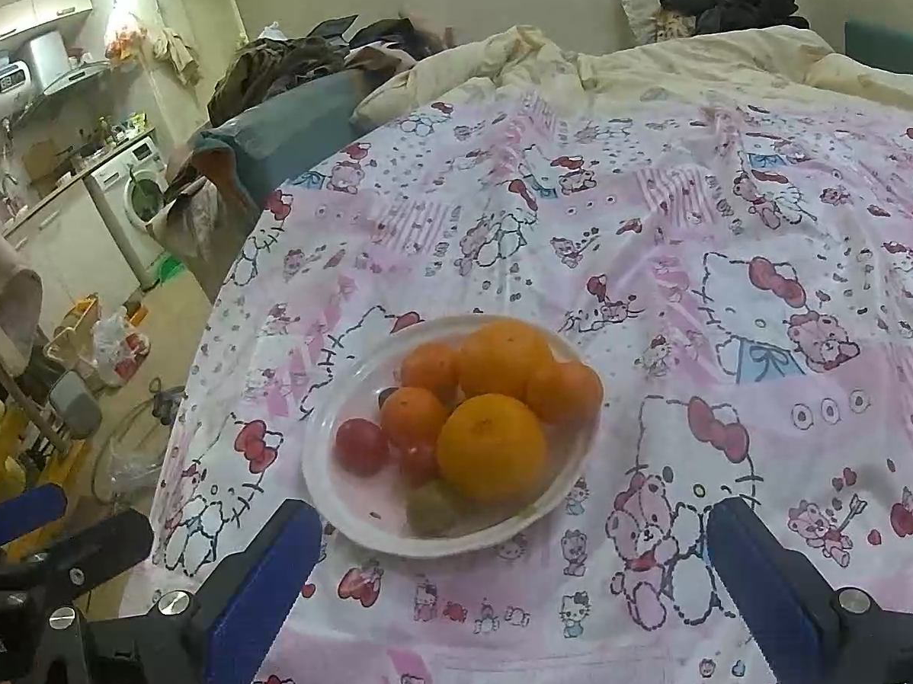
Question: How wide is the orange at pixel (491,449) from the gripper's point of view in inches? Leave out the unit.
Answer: 2.4

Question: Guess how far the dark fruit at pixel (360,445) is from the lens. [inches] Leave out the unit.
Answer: 11.5

